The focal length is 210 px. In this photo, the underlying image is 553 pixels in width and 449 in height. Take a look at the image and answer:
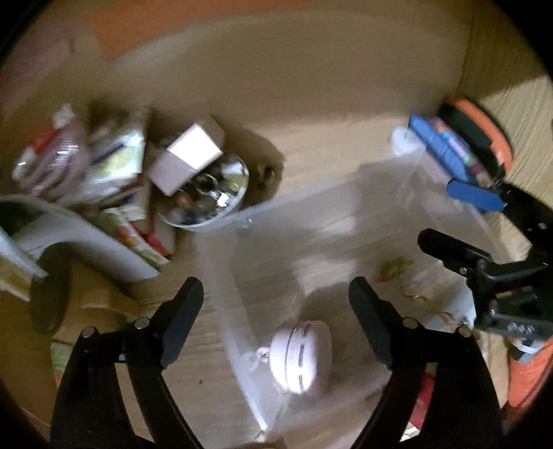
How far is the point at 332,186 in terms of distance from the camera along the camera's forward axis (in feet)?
0.571

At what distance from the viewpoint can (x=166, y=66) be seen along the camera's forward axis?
0.144 m

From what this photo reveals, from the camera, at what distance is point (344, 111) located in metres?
0.249

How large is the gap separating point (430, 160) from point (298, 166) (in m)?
0.178

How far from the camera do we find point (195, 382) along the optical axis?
155 mm

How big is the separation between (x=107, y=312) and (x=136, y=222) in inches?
3.68

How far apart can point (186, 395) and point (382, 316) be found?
0.202 metres

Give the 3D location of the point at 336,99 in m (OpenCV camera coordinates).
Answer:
(0.077, -0.160, 0.231)

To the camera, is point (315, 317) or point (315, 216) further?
point (315, 216)

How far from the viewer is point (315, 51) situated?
0.172 meters

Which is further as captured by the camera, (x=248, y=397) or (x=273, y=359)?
(x=273, y=359)

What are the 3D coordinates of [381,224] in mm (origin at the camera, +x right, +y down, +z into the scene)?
(125, 0, 232)

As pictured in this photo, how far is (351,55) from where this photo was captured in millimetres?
180

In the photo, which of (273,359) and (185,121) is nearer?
(273,359)

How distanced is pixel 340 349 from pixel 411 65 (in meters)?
0.370

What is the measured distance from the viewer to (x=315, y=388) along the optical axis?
115mm

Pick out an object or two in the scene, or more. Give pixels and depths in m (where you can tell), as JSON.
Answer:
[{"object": "clear bin", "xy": [221, 262]}, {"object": "round white case", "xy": [299, 356], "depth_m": 0.122}]

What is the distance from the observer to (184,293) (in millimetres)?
92
